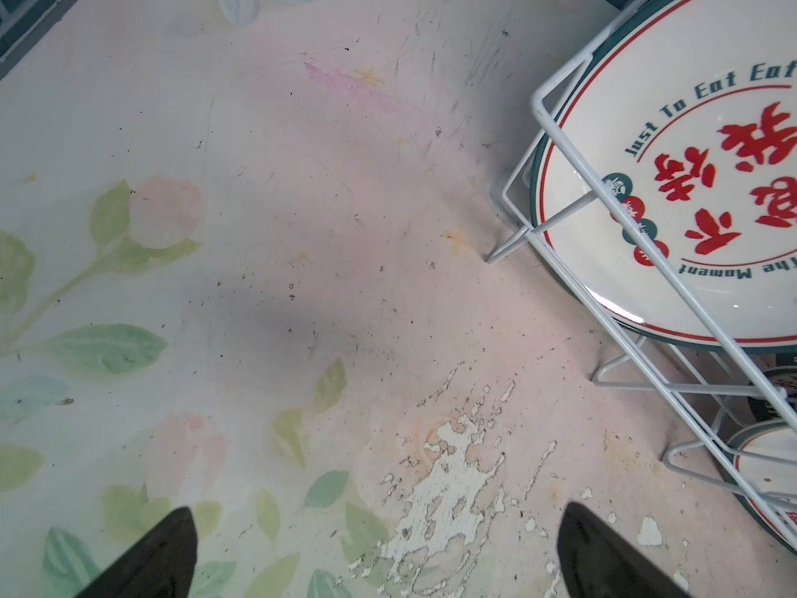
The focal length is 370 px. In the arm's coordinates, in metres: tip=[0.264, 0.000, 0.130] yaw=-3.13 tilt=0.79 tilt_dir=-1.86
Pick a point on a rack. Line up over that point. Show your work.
Rack: at (775, 509)
Spot straight below the gripper: (307, 467)
Offset right in the image: about 0.319 m
Offset up in the image: about -0.033 m
Image right, in the arm's axes = (cos(yaw), sin(yaw)) = (cos(-3.13), sin(-3.13)) = (-1.000, -0.012)
Image up, in the arm's axes = (-sin(yaw), cos(yaw)) = (0.012, -1.000)
Move = offset right * image right + offset up * image up = 0.319 * (-1.000, -0.012) + (-0.033) * (0.012, -1.000) = (-0.319, 0.029) m
New position = tip + move = (0.264, 0.000) + (-0.319, 0.029) = (-0.055, 0.029) m
Length of the move = sqrt((-0.319)^2 + 0.029^2) = 0.320 m
Already lined up (within 0.02 m)? 0.320 >= 0.02, so no
